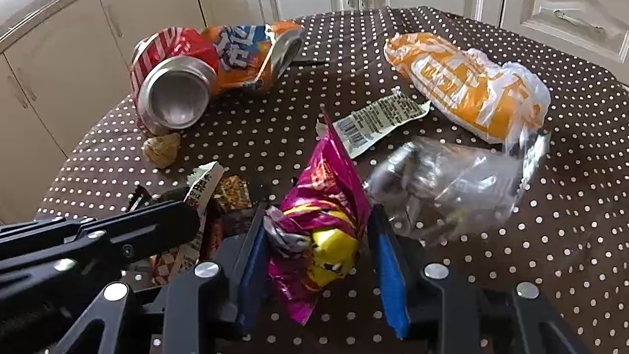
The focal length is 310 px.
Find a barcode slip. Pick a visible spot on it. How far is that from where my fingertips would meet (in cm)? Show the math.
Where the fingertips would meet: at (321, 220), depth ≈ 12.9 cm
Barcode slip: at (378, 121), depth ≈ 21.1 cm
Ahead = object depth − fingertip depth = 21.1 − 12.9 = 8.2 cm
Right of the fingertips ≈ 4.0 cm
Down from the fingertips ≈ -4.6 cm
Distance = √(ahead² + right² + down²) = √(8.2² + 4.0² + (-4.6)²) = 10.2 cm
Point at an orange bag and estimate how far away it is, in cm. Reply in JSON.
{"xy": [467, 88], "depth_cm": 17.9}
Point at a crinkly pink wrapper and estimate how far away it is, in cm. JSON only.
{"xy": [329, 208], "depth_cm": 10.6}
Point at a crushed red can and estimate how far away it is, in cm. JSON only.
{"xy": [175, 93], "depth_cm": 21.0}
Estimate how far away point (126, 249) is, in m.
0.094
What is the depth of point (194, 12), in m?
1.260
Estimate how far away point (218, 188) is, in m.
0.176
